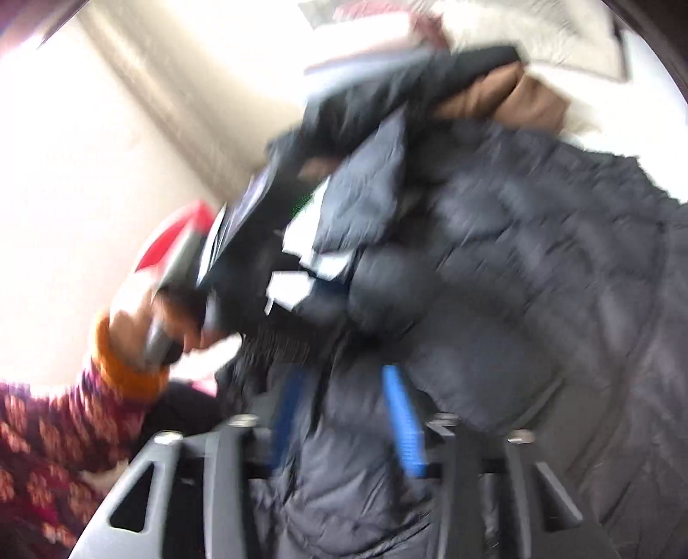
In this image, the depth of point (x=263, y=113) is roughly 144.3 centimetres.
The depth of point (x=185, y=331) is 12.5 centimetres.
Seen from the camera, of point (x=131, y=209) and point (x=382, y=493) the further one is point (x=131, y=209).
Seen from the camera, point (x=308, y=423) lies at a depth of 18.5 centimetres.
